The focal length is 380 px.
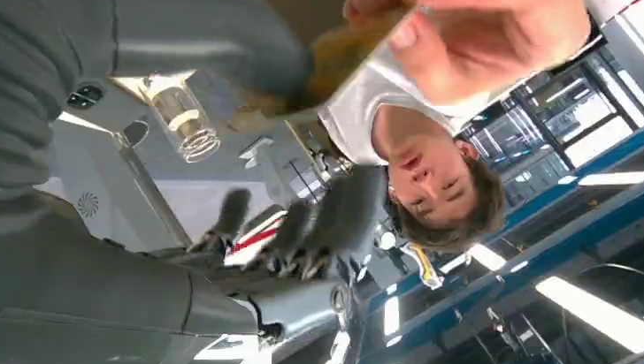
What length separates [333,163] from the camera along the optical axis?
217.1 cm

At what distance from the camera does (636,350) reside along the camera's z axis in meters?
2.013

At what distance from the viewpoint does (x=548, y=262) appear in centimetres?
369.5

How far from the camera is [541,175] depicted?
5481 millimetres

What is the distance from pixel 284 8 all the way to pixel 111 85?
341 millimetres

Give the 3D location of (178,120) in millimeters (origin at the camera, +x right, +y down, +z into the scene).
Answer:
(-208, -89, 549)

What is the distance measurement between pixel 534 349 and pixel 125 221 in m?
1.991

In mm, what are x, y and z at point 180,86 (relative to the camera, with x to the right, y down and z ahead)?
(-211, -142, 565)

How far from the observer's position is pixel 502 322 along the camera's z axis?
80.16 inches

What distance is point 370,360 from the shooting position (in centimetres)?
394.5

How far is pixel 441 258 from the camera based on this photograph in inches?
82.36

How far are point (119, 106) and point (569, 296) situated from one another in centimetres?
329.9

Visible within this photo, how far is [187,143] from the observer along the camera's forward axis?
548 mm

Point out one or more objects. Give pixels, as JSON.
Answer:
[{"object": "card", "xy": [351, 57]}]
